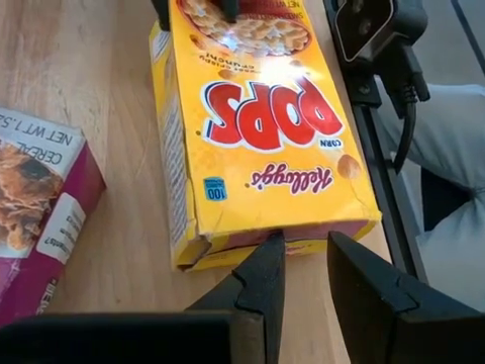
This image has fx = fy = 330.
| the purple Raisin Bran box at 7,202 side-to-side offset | Left by 8 cm. |
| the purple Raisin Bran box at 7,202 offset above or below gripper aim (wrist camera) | Up by 2 cm. |
